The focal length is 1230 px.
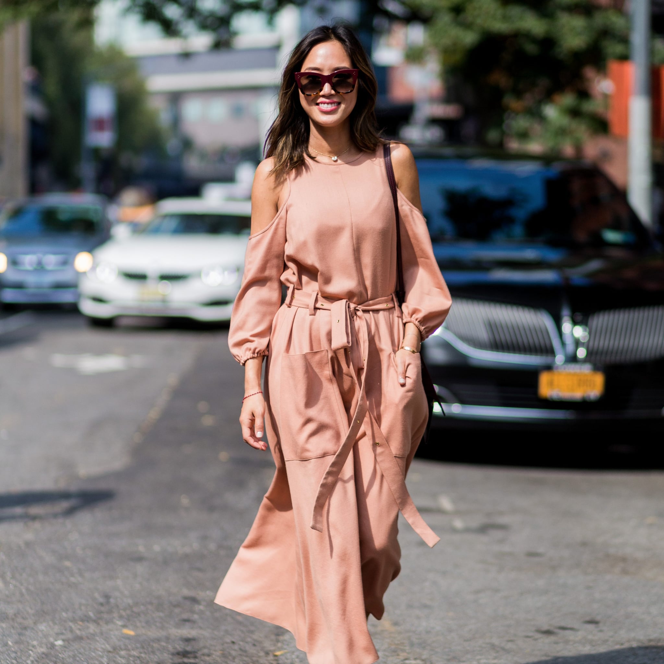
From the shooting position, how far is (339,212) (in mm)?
3148

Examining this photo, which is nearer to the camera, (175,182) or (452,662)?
(452,662)

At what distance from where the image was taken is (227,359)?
11852mm

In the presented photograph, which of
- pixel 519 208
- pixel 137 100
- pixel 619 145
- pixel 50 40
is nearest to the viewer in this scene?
pixel 519 208

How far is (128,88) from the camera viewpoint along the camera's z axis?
233 feet

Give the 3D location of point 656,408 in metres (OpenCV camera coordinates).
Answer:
(1.76, 0.42, 6.66)

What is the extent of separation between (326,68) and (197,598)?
2151 millimetres

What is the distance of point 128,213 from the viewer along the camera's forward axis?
52219mm

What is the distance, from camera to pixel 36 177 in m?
60.8

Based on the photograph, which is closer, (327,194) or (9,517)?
(327,194)

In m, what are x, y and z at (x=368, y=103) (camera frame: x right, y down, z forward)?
(0.10, -0.61, 3.30)

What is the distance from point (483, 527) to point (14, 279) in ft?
39.9

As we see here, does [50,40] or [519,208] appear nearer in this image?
[519,208]

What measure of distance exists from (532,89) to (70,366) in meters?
9.11

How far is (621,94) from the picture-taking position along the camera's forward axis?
38.5 ft

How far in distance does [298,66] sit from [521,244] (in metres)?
4.54

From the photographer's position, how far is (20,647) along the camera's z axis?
395cm

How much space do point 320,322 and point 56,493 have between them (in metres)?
3.40

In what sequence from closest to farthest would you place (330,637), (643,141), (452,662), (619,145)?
(330,637) < (452,662) < (643,141) < (619,145)

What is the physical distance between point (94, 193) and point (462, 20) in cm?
4639

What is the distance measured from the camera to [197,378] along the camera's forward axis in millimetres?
10484

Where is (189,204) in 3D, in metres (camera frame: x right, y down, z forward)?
(-1.87, -1.67, 16.06)

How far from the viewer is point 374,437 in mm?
3176
